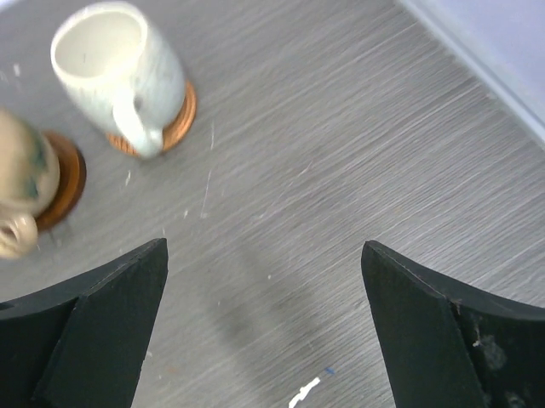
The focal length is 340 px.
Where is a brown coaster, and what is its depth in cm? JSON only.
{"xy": [72, 169], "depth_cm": 32.1}
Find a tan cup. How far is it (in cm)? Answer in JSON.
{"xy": [29, 161], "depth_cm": 26.6}
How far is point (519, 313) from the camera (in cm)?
6.7
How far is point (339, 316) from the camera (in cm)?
26.5
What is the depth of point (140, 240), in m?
0.304
